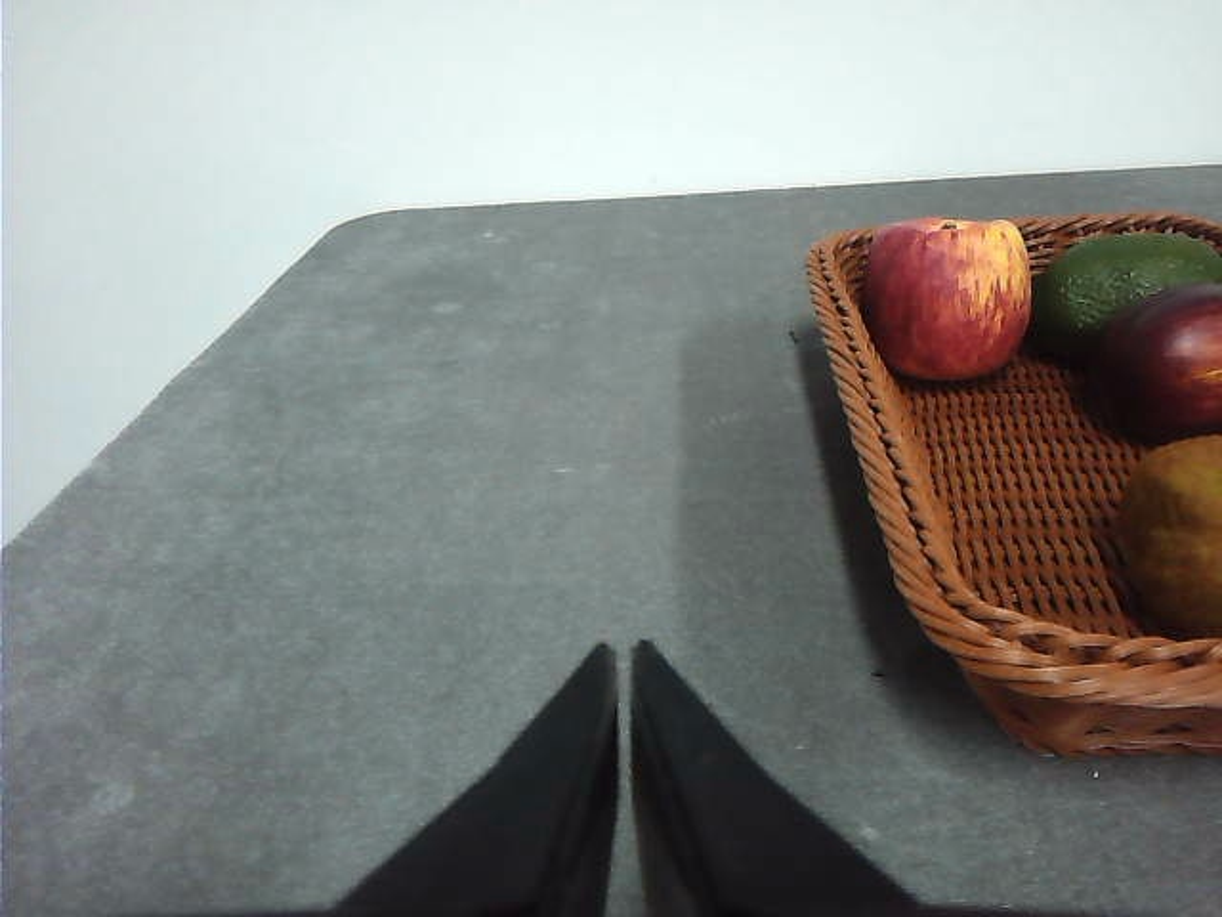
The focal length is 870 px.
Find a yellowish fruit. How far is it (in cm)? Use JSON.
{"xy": [1175, 537], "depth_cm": 24.3}
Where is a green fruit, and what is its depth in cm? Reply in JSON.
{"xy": [1117, 287], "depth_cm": 36.5}
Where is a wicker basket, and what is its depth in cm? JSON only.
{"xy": [917, 554], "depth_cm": 22.2}
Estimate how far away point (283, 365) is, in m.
0.485
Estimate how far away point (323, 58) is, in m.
0.661
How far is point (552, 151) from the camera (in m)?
0.687
